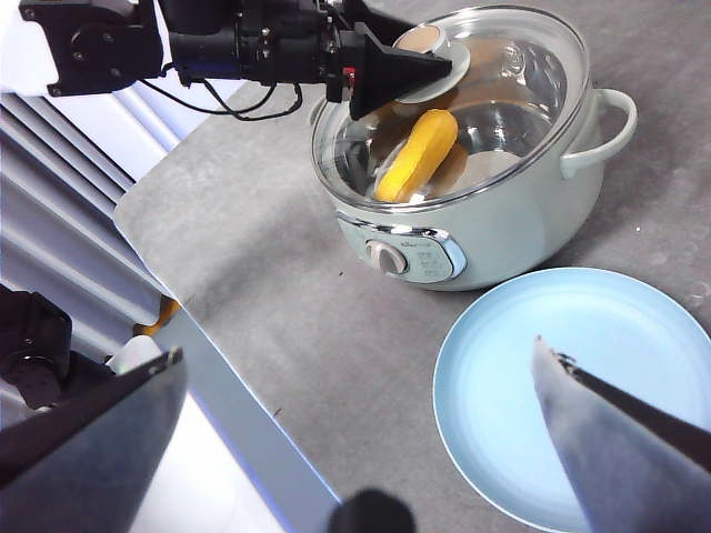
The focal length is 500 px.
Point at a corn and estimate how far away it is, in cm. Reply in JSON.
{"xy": [416, 156], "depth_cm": 47.8}
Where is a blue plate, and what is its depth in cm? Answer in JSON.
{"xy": [511, 383], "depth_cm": 40.2}
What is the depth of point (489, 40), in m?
0.464
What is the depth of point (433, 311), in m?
0.474
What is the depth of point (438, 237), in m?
0.383
